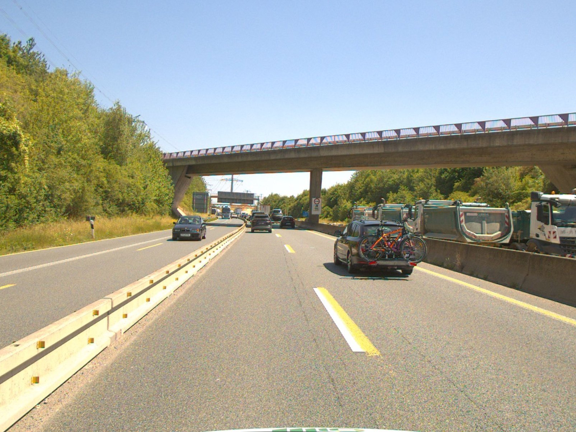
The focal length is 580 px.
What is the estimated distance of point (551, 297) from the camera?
11518mm

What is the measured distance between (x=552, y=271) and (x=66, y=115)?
37.2 metres

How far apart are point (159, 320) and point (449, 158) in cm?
5291

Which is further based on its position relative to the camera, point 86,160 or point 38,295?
point 86,160

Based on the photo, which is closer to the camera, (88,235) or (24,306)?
(24,306)

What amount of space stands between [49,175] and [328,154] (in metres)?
38.2

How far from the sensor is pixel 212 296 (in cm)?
1085

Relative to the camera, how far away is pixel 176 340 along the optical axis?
7.04m

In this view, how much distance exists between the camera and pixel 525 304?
10.5 m

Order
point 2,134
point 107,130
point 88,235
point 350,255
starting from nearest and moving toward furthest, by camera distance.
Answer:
point 350,255 → point 2,134 → point 88,235 → point 107,130

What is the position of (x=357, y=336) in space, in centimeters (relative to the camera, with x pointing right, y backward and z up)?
(88, -742, -147)

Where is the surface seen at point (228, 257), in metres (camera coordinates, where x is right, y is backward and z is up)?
(-2.15, -20.88, -1.42)

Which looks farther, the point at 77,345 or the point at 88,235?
the point at 88,235

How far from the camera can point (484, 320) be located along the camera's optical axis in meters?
8.72

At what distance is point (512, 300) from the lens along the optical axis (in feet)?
36.7

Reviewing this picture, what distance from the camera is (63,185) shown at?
35712mm

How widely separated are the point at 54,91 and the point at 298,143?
33.6 m

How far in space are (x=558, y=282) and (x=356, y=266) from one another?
508cm

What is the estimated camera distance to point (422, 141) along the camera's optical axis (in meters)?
55.7

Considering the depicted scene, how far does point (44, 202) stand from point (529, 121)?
37.2 m

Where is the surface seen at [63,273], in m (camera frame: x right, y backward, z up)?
(-5.65, -14.62, -1.38)

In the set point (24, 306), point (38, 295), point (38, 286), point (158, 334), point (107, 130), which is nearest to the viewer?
point (158, 334)

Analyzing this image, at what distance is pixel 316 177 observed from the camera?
74.1 m
